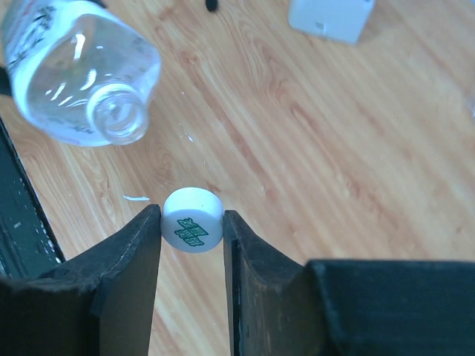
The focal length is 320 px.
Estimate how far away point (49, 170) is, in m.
0.418
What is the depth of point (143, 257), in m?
0.105
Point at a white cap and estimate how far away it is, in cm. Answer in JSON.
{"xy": [193, 207], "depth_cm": 13.8}
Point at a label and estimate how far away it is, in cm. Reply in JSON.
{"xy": [191, 231], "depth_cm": 14.4}
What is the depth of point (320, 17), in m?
0.443
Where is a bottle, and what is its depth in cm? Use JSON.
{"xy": [84, 64], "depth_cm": 17.4}
